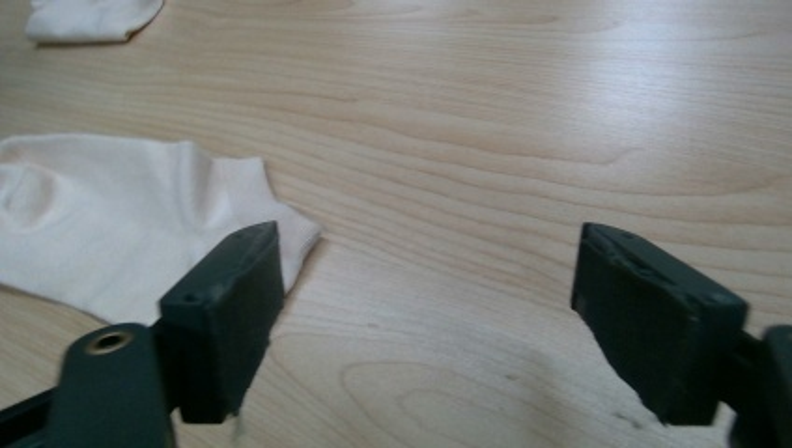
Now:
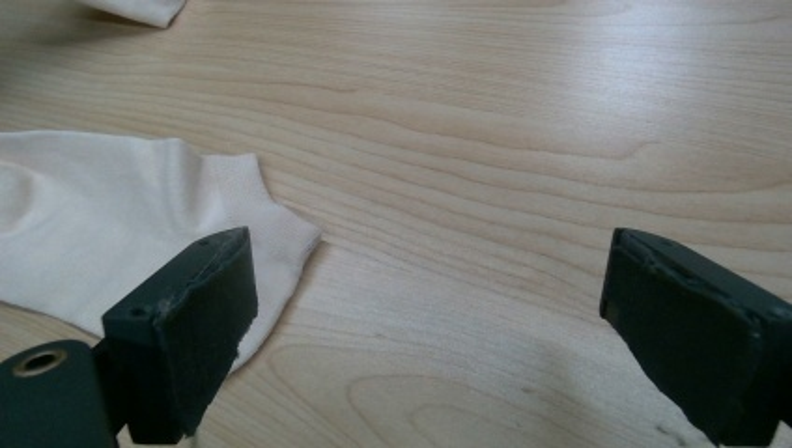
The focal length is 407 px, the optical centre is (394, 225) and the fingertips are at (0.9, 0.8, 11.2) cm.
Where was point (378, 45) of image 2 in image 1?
[379, 58]
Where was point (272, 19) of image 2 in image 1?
[280, 34]
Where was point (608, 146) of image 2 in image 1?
[593, 152]
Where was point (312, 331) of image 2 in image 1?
[310, 320]
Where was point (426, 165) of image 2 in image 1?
[422, 169]
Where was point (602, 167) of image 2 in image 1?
[588, 171]
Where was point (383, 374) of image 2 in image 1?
[375, 360]
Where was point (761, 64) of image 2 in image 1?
[740, 77]
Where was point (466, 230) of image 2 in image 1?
[457, 229]
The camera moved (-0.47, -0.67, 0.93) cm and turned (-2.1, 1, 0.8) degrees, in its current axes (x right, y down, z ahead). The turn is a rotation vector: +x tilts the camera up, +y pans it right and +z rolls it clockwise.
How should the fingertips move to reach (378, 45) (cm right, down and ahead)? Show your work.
Match in image 1: (379, 58)
Lens distortion: small
Without the rotation = (379, 58) rotated by (2.1, -1, -0.8) degrees = (369, 40)
Shift in x = 369 − 378 = -9 px, too small to triangulate
Depth by eye ≈ 22.2 cm
Right of the camera = (x − centre x) × depth / focal length = (378 − 394) × 22.2 / 407 = -0.9 cm
Down from the camera = (y − centre y) × depth / focal length = (45 − 225) × 22.2 / 407 = -9.8 cm
Offset = (right, down, depth) − fingertips = (-0.9, -9.8, 22.2) − (0.9, 0.8, 11.2) = (-1.8, -10.6, 11.0) cm
Would closing now pinch that exact spot? no
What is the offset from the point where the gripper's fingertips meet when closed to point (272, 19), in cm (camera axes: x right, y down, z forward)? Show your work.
Match in image 1: (280, 34)
Lens distortion: small
Without the rotation = (280, 34) rotated by (2.1, -1, -0.8) degrees = (267, 16)
Shift in x = 267 − 272 = -5 px, too small to triangulate
Depth by eye ≈ 25.2 cm
Right of the camera ≈ -7.6 cm
Down from the camera ≈ -12.9 cm
Offset = (right, down, depth) − fingertips = (-7.6, -12.9, 25.2) − (0.9, 0.8, 11.2) = (-8.5, -13.7, 14.0) cm
Would closing now pinch that exact spot? no
